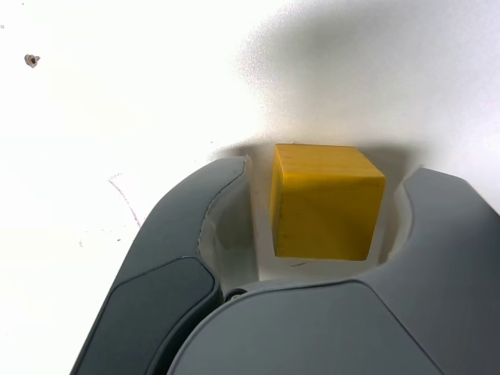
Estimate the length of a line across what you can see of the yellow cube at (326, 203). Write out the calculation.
Real size ≈ 5.1 cm
Opposite edges: (324, 259), (330, 146)
Size in pixels = √((330 − 324)² + (259 − 146)²) = 113 px
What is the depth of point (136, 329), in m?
0.06
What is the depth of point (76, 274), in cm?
18.2
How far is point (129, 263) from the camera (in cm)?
7.5
